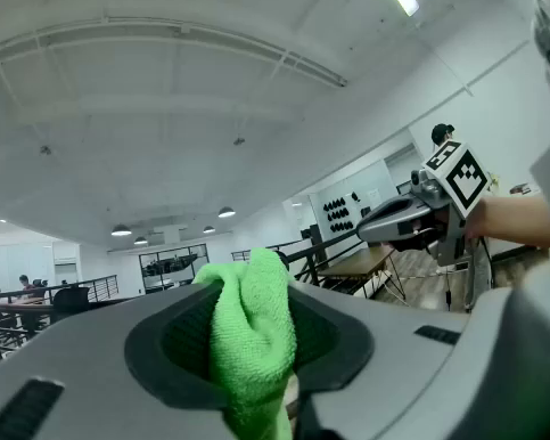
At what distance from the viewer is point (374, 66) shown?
6.821 feet

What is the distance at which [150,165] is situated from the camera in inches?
130.76

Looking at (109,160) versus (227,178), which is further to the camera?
(227,178)

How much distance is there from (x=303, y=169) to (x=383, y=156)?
7.497ft

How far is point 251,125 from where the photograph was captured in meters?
3.326

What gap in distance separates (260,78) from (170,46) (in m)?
1.461

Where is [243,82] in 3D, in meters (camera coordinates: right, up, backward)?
(-0.440, 2.182, -2.186)

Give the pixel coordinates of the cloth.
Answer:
(254, 340)

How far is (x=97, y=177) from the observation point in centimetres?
274.2

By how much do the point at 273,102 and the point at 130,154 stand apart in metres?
3.243

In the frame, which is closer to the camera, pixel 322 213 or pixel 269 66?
pixel 269 66

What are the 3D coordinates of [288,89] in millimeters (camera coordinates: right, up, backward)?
(331, 2346, -2620)

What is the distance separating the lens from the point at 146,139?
8.302ft

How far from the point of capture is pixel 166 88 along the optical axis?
1.759 metres

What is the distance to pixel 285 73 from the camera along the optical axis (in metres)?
2.239

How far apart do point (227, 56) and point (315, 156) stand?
2516mm

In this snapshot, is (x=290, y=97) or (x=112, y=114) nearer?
(x=112, y=114)

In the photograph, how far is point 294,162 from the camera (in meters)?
3.938
